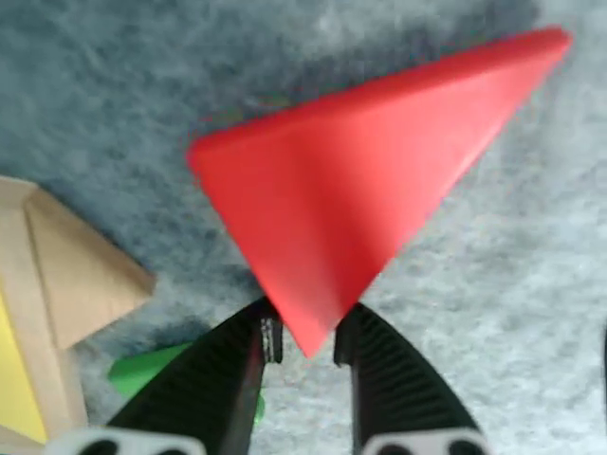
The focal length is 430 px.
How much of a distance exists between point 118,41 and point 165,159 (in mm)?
24

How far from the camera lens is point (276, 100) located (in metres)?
0.08

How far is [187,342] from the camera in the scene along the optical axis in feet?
0.43

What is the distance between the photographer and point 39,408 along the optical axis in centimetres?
13.9

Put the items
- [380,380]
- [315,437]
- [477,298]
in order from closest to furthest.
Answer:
[380,380], [477,298], [315,437]

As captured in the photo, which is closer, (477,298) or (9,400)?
(477,298)

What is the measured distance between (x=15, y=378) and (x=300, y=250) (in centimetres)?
10.2

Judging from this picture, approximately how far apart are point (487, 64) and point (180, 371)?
82mm

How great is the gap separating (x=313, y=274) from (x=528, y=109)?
0.181 feet

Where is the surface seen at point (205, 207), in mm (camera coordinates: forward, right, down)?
(99, -25, -5)

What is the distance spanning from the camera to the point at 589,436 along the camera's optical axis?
153mm

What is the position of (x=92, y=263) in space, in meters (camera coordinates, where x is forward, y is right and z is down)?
(0.100, -0.051, 0.008)

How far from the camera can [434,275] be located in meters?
0.11

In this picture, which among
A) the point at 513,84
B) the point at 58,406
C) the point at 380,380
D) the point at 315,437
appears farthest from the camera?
the point at 315,437

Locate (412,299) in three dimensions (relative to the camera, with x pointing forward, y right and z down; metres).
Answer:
(0.115, 0.026, 0.019)

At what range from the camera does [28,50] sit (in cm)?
7.9

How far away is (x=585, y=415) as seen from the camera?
0.15 m

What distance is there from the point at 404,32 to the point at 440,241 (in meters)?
0.05

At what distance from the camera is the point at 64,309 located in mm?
109

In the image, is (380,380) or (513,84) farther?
(380,380)

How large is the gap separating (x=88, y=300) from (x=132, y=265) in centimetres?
1.4

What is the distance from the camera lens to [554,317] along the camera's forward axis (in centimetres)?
11.7

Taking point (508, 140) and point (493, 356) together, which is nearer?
point (508, 140)
